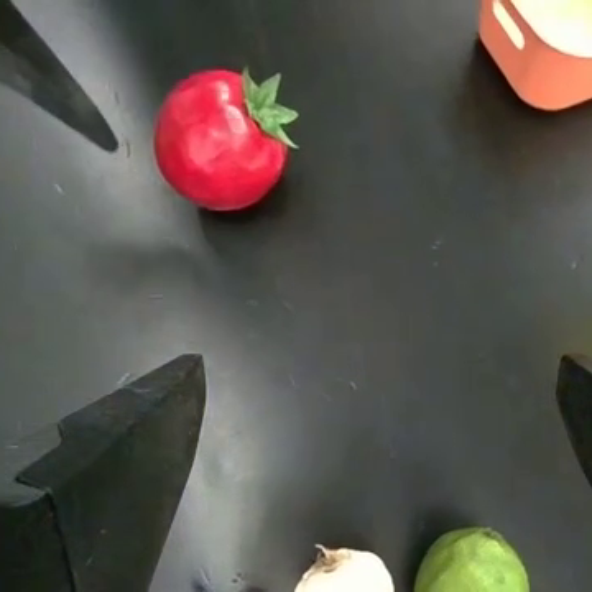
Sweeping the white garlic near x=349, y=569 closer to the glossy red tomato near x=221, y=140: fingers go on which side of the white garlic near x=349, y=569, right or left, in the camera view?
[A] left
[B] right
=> B
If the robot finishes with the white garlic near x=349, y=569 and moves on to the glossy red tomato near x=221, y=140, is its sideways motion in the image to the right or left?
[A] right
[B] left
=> B
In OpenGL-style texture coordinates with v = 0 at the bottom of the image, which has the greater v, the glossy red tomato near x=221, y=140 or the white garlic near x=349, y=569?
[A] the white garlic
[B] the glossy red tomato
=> B
